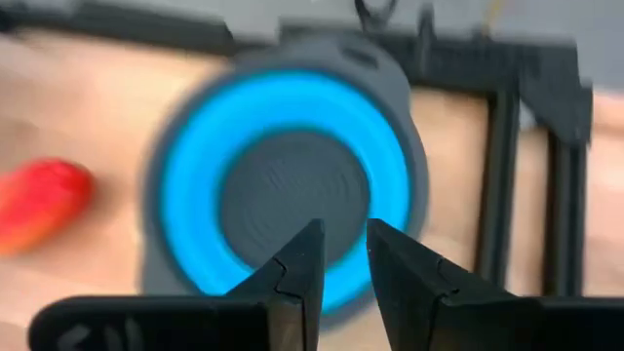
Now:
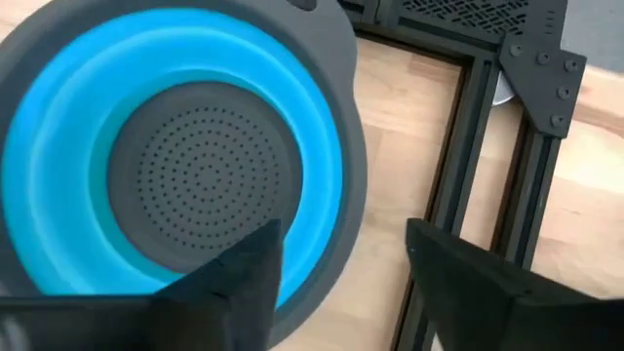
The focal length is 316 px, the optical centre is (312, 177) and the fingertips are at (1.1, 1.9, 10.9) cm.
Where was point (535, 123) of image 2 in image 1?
[560, 136]
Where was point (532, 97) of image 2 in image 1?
[553, 115]
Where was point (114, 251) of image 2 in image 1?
[230, 259]
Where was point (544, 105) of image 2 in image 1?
[565, 121]
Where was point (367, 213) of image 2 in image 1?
[430, 225]
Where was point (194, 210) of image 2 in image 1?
[282, 226]
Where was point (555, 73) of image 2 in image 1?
[569, 94]
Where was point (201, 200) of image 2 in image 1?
[288, 219]
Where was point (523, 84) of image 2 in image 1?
[542, 105]
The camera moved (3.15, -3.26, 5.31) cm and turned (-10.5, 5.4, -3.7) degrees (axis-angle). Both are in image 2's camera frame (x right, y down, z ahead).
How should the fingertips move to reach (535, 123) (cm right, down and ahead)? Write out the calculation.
Match in image 1: (560, 136)
Lens distortion: small
With the camera's turn undone = (560, 136) rotated by (10.5, -5.4, 3.7) degrees = (526, 95)
Shift in y = 95 - 123 = -28 px
Pixels from centre = 95 - 177 = -82 px
Depth = (focal length * move down - pixels from centre * move ahead) / shift = (316 * (-3.26) - (-82) * 5.31) / (-28) = (-1030.16 - (-435.42)) / (-28) = -594.74 / (-28) = 21.2 cm
Right of the camera ~ 15.1 cm
Down from the camera ~ -3.7 cm
Offset = (right, down, depth) - fingertips = (15.1, -3.7, 21.2) - (1.1, 1.9, 10.9) = (14.0, -5.6, 10.3) cm
Between the fingers? no
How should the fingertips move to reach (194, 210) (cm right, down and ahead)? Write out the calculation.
Match in image 1: (282, 226)
Lens distortion: small
With the camera's turn undone = (282, 226) rotated by (10.5, -5.4, 3.7) degrees = (251, 165)
Shift in x = 251 - 194 = 57 px
Pixels from centre = 251 - 312 = -61 px
Depth = (focal length * move right - pixels from centre * move ahead) / shift = (316 * 3.15 - (-61) * 5.31) / 57 = (995.4 - (-323.91)) / 57 = 1319.31 / 57 = 23.1 cm
Right of the camera = (x - centre x) * depth / focal length = (194 - 312) * 23.1 / 316 = -8.6 cm
Down from the camera = (y - centre y) * depth / focal length = (210 - 177) * 23.1 / 316 = 2.4 cm
Offset = (right, down, depth) - fingertips = (-8.6, 2.4, 23.1) - (1.1, 1.9, 10.9) = (-9.7, 0.5, 12.2) cm
Between the fingers? no
